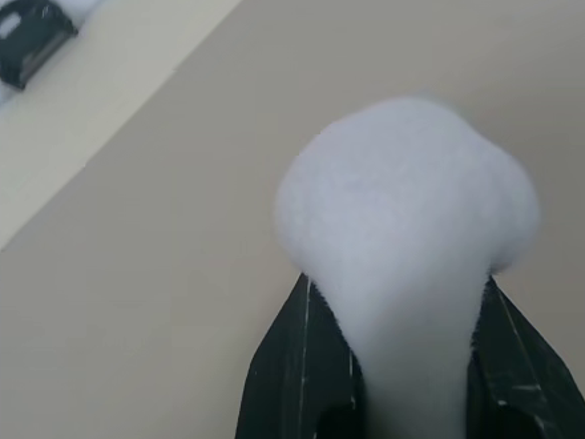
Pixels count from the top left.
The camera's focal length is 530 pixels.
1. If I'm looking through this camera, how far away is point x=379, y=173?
I'd say 2.7 inches.
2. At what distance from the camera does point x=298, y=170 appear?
Maybe 3.0 inches.
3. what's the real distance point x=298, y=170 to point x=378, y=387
approx 1.3 inches
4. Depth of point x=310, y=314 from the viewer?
It's roughly 2.6 inches from the lens.
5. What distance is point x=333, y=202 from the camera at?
Depth: 2.8 inches.
